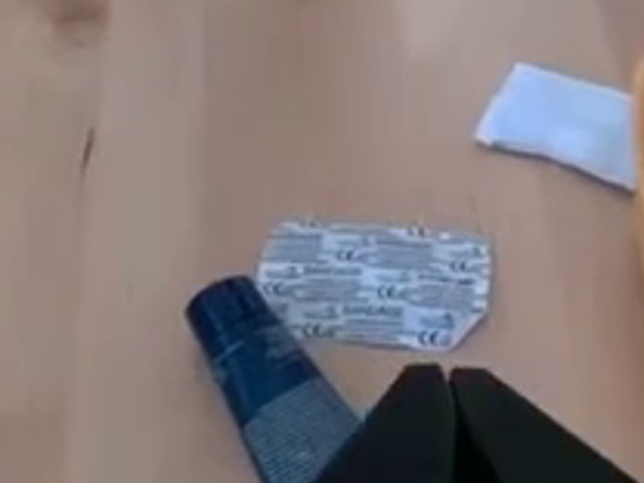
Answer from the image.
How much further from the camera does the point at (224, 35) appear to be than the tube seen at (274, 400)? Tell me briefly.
Roughly 13.5 cm farther from the camera.
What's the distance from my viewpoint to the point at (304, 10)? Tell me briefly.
It's 48.7 cm away.
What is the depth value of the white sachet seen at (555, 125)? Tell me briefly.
Around 42.9 cm.
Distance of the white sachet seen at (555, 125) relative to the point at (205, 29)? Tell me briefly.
17.3 cm
